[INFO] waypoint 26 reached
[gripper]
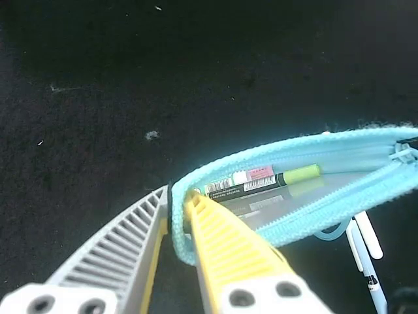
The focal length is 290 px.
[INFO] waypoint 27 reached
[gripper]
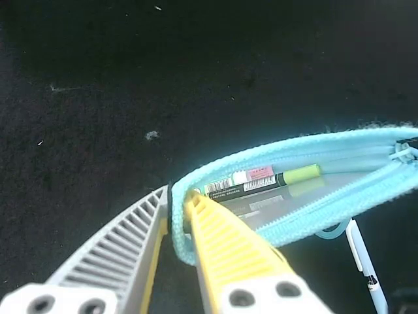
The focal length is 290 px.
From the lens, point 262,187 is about 18 centimetres away.
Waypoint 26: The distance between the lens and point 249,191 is 18 centimetres.
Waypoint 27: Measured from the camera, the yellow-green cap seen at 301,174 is 18 centimetres away.
